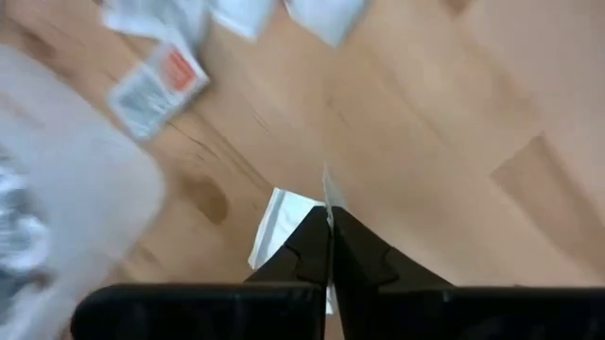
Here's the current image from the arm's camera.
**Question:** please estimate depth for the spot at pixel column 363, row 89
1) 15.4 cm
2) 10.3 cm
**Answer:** 1

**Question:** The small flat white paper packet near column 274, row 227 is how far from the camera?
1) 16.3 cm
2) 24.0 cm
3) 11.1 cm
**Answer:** 1

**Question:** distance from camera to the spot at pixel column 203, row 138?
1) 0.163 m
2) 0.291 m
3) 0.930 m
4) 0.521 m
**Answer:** 1

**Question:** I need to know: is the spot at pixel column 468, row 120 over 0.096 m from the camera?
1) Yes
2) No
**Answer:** 1

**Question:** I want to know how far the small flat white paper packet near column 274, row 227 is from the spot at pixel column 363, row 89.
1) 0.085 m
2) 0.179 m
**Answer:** 1

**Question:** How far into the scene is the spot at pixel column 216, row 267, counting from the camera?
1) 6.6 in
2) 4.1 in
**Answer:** 1

